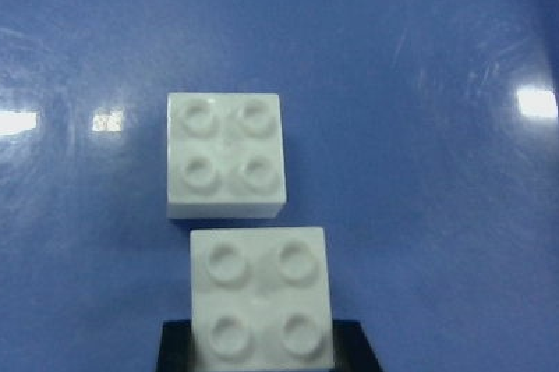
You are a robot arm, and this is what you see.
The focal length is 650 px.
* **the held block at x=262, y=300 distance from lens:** 14.6cm
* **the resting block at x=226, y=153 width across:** 3.1cm
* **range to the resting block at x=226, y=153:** 17.6cm
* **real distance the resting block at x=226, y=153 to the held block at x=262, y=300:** 4.4cm
